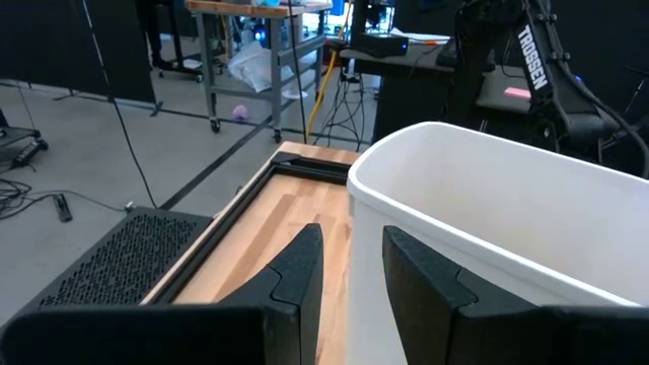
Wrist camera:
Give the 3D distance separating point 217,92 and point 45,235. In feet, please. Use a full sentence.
Going straight from point 217,92 to point 45,235 covers 5.0 feet.
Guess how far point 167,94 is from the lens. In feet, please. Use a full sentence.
The estimated depth of point 167,94 from the camera is 11.6 feet.
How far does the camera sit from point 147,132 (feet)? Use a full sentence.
Looking through the camera, point 147,132 is about 9.0 feet away.
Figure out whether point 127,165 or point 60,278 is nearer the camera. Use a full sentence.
Of point 60,278 and point 127,165, the shallower in depth is point 60,278.
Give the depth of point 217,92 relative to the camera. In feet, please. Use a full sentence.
In this image, the depth of point 217,92 is roughly 8.7 feet.
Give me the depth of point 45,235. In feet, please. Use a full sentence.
Point 45,235 lies at roughly 5.4 feet from the camera.
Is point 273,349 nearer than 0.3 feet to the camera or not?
Yes.
